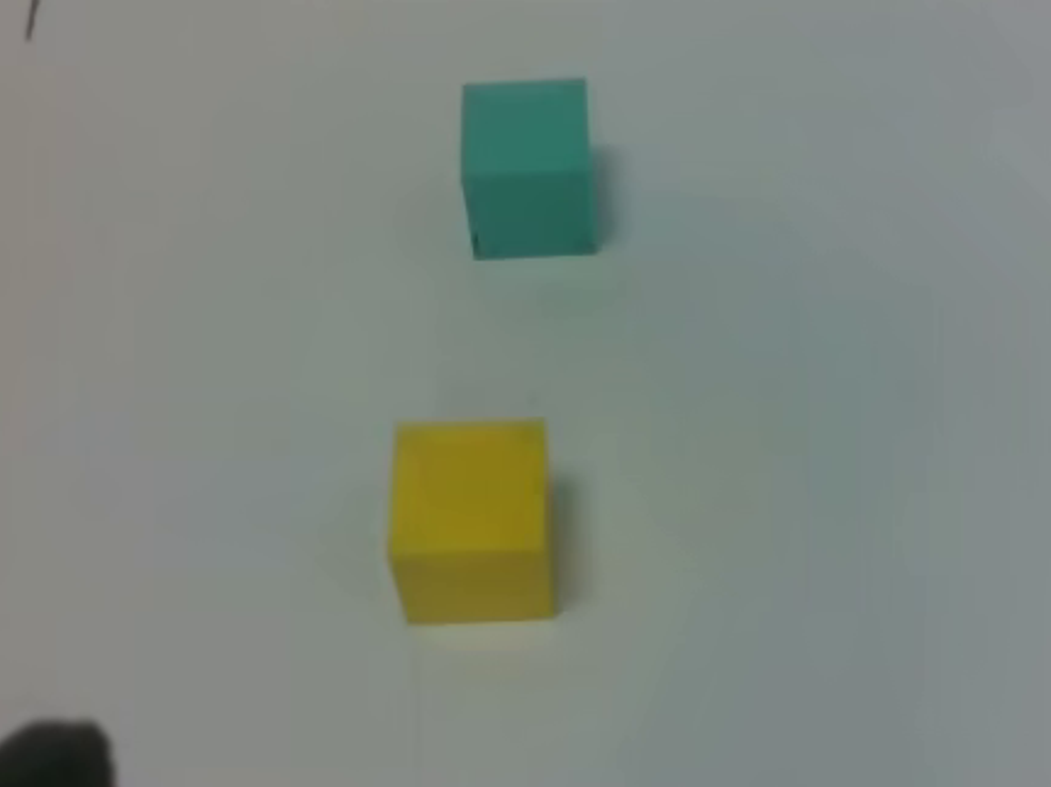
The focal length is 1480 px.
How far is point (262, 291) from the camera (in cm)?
46.2
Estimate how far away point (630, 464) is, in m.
0.42
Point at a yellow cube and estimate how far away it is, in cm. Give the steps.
Position in the image: (469, 483)
Edges: (467, 426), (471, 623)
Size in pixels = √((471 − 467)² + (623 − 426)²) = 197 px
Real size ≈ 5.2 cm
Distance from the camera = focal length × real size / size in pixels = 1480 × 5.2 / 197 = 39.1 cm
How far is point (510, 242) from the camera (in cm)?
46.1
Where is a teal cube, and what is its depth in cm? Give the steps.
Position in the image: (530, 191)
Edges: (523, 84), (532, 257)
Size in pixels = √((532 − 523)² + (257 − 84)²) = 173 px
Real size ≈ 5.3 cm
Distance from the camera = focal length × real size / size in pixels = 1480 × 5.3 / 173 = 45.3 cm
